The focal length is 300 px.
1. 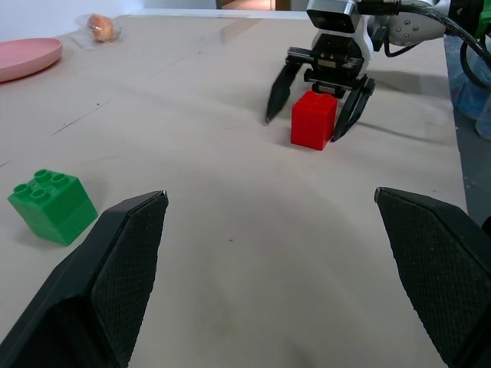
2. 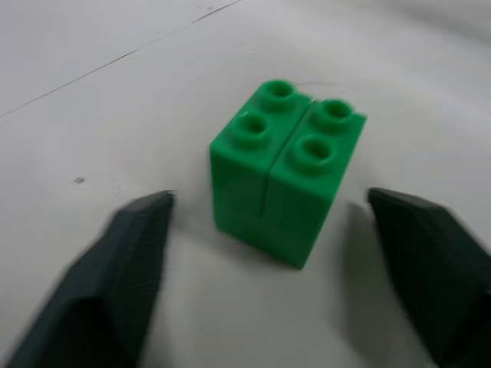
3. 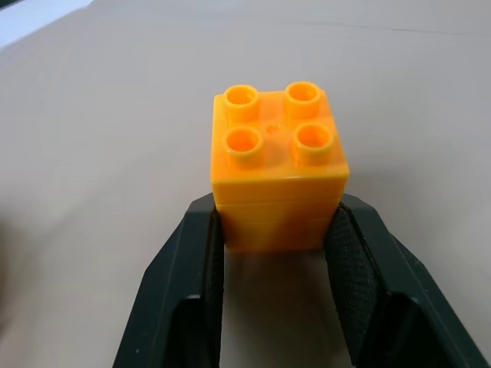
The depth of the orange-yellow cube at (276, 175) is 70 millimeters.
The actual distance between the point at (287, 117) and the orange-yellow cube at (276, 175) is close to 20 millimeters.
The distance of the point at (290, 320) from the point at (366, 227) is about 33 millimeters.
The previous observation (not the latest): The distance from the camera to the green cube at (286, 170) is 68 millimeters.
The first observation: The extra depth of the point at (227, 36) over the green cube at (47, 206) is 396 millimeters.
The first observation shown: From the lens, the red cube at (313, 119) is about 254 millimeters away.
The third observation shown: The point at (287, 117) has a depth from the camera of 81 millimeters.
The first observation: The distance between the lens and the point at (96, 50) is 584 millimeters.
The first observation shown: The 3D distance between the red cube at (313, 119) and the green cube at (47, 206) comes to 204 millimeters.
